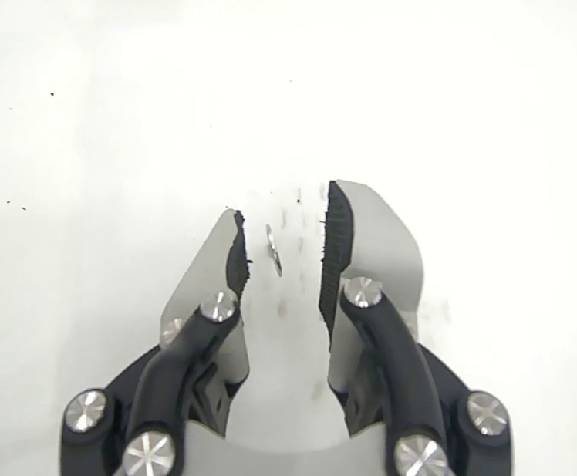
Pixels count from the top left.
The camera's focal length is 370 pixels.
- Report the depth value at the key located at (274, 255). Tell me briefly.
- In camera coordinates, the key located at (274, 255) has a depth of 0.158 m.
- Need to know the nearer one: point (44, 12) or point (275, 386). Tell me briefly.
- Comparing point (44, 12) with point (275, 386), the nearer to the camera is point (275, 386).
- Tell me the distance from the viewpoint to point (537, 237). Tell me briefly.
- In camera coordinates, point (537, 237) has a depth of 0.183 m.
